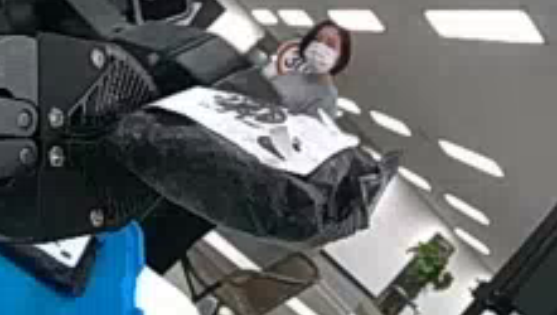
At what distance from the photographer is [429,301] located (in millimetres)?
6525

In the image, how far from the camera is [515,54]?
151.52 inches

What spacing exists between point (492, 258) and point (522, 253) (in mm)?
5238

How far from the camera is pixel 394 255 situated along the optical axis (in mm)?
6641

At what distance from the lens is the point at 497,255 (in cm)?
662.1

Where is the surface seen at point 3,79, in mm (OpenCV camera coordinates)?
(-76, -22, 159)

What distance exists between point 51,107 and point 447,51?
4.74m

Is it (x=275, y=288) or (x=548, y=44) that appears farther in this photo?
(x=548, y=44)

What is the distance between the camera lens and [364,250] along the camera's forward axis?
6.67 metres

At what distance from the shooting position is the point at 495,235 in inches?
269.26

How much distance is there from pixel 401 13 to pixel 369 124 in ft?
9.87

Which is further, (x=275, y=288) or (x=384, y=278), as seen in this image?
(x=384, y=278)

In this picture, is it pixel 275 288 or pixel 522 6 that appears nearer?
pixel 275 288

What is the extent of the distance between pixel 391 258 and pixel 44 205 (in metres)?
6.73

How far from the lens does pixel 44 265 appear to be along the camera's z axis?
547mm

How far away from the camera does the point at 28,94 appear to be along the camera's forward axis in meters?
0.17

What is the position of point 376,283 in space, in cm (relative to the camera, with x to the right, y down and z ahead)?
(119.7, 151.9, 658.7)
